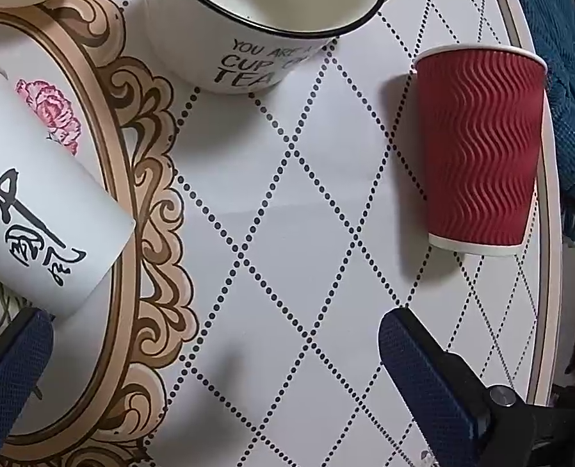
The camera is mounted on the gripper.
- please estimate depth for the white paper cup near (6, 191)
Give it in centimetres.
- Roughly 10.2 cm
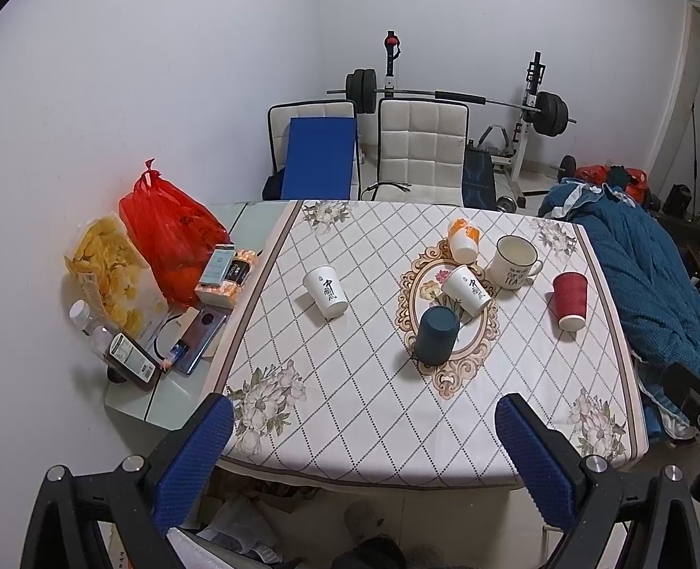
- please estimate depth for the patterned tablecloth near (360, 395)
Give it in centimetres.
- Roughly 52.2 cm
